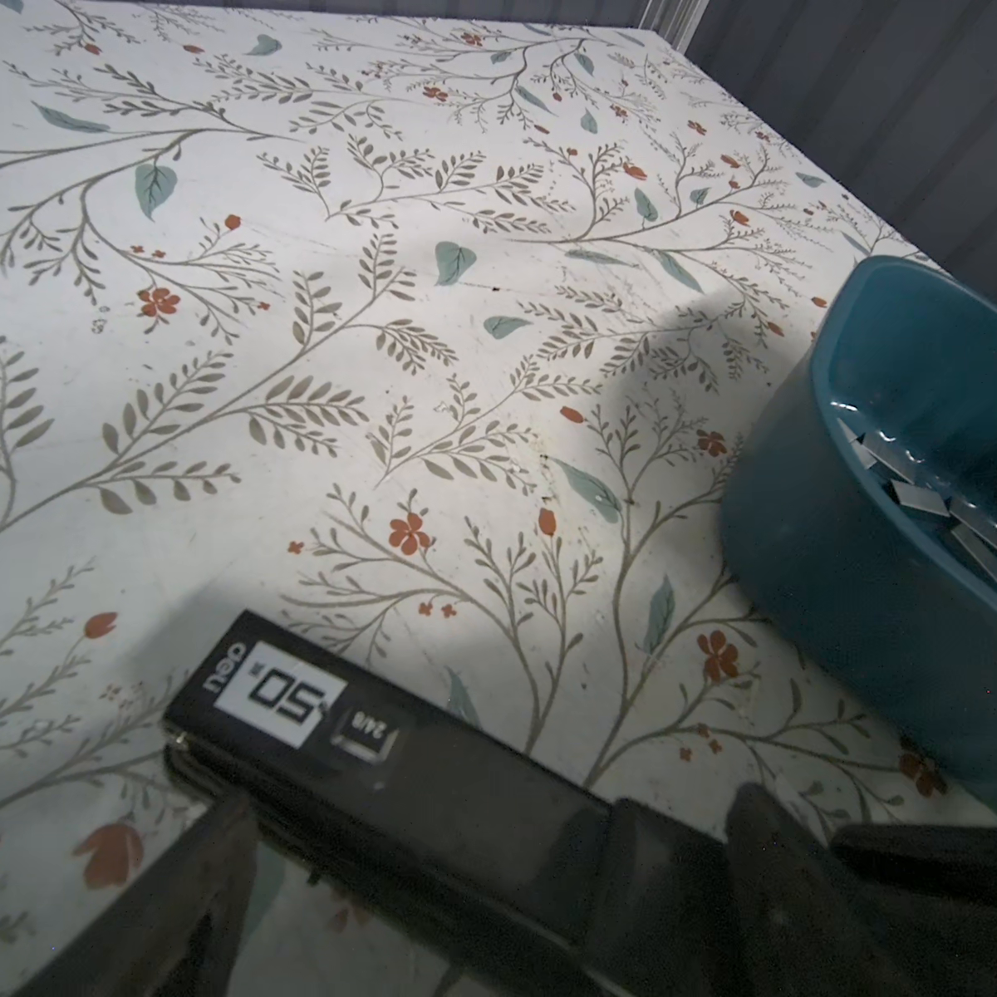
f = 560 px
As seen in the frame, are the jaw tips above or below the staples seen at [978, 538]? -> Below.
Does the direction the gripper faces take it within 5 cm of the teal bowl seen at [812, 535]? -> Nope.
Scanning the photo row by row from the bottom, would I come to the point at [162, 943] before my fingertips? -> Yep.
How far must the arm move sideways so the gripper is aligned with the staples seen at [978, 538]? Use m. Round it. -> Right by 0.21 m.
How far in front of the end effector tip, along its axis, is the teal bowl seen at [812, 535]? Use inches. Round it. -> 3 in.
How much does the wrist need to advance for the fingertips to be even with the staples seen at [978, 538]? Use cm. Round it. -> 14 cm.
